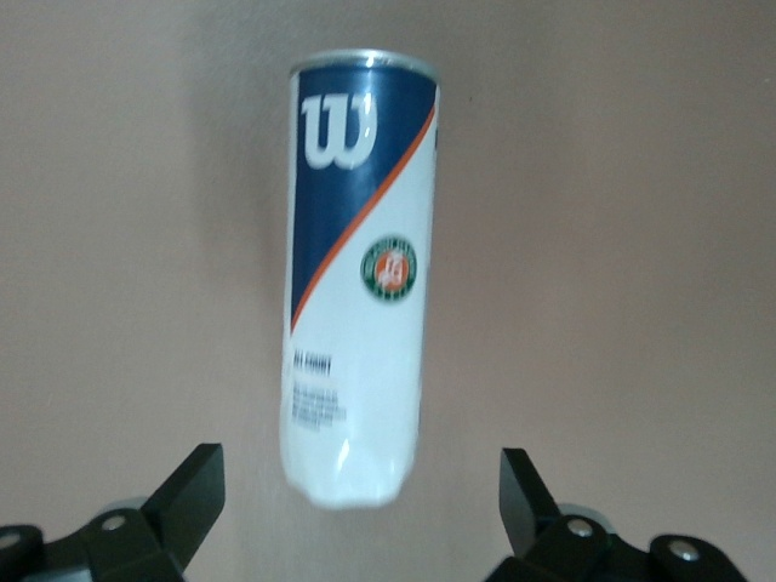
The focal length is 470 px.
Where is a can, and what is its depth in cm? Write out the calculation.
Position in the image: (365, 106)
Edge pixels: (351, 505), (366, 50)
Span in the image = √((366 − 351)² + (505 − 50)²) = 455 px
Actual span ≈ 20.8 cm
Distance from the camera = focal length × actual span ÷ span in the image = 470 × 20.8 ÷ 455 = 21.5 cm
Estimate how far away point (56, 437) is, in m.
0.268
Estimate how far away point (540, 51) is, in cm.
28.4
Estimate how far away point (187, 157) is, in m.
0.261
